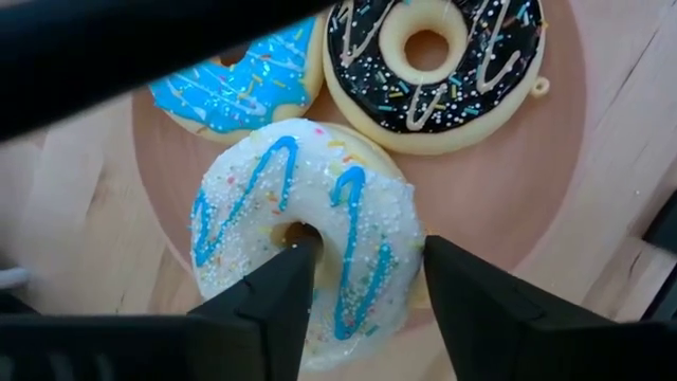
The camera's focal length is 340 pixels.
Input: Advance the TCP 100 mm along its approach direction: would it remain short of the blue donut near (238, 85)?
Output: No.
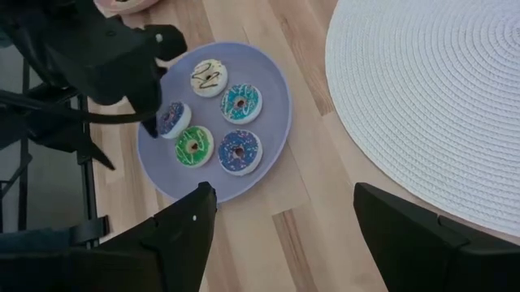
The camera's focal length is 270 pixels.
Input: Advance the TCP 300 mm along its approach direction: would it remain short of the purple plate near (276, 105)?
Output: No.
